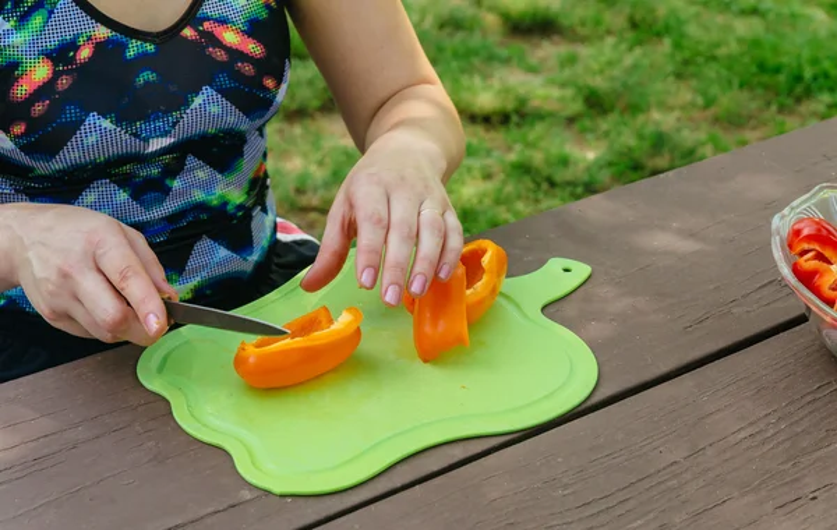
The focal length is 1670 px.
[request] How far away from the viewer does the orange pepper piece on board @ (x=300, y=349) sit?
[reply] Roughly 45 inches.
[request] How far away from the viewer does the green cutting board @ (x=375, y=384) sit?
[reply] Roughly 45 inches.
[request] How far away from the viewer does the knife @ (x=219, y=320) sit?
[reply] Roughly 45 inches.
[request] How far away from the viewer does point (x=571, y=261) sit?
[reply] Roughly 50 inches.
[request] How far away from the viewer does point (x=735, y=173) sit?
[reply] Roughly 55 inches.
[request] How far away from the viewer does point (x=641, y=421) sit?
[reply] Roughly 43 inches.
